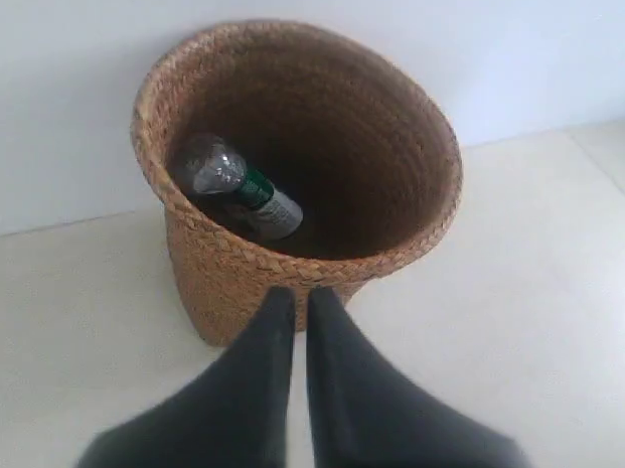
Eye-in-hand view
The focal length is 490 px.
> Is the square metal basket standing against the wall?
The basket isn't square or metal; it is a rounded, woven one.
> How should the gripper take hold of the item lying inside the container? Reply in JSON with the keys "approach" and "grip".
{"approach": "reach in through the open top without knocking the rim", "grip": "close gently around the middle so the thin plastic isn't crushed"}
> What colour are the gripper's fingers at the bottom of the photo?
dark grey or black
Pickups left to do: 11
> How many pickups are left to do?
There are 11 pickups left to do.
> Estimate the distance between the camera and the point at (x=552, y=98). I need it in inches. Format: JSON
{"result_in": 29.9}
> How far is the wicker basket at (x=292, y=264) from me, looking through this camera? I need it in inches. Format: JSON
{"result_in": 12.8}
> between the point at (x=262, y=296) and the point at (x=542, y=302) which is further from camera
Format: JSON
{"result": "point at (x=542, y=302)"}
> How far are the wicker basket at (x=292, y=264) and the point at (x=109, y=43) from each other? I need it in inches. Format: JSON
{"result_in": 9.6}
